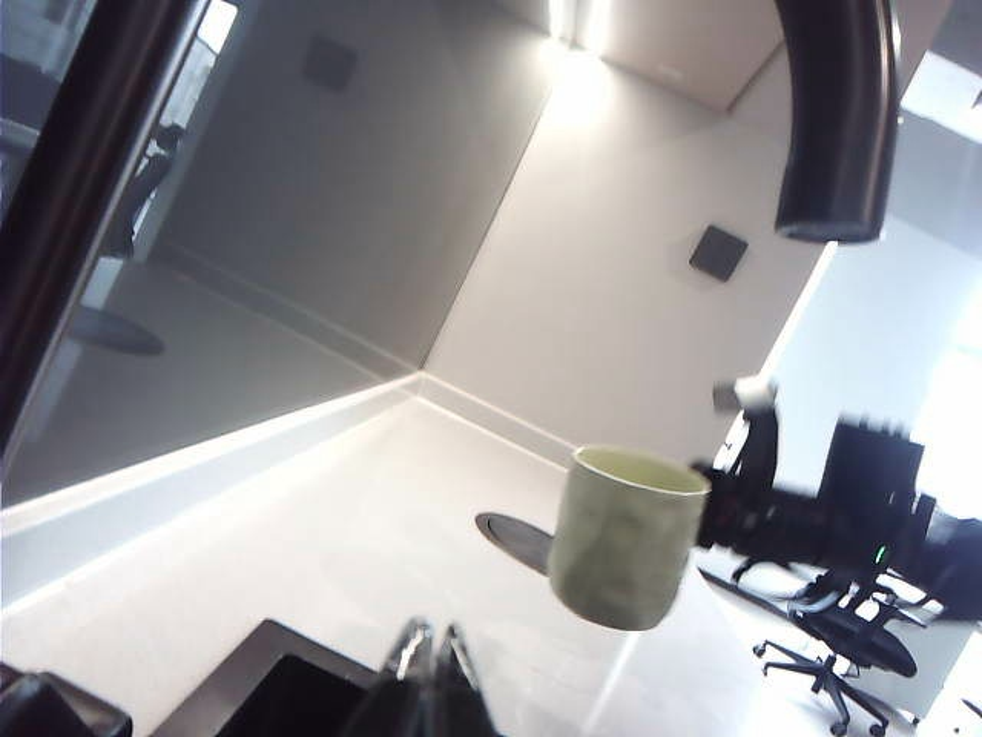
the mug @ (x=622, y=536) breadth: 8.0 cm
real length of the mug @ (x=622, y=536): 12.0 cm
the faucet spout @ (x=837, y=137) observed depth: 15.5 cm
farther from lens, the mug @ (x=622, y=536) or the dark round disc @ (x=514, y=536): the dark round disc
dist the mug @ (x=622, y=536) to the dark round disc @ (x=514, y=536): 45.7 cm
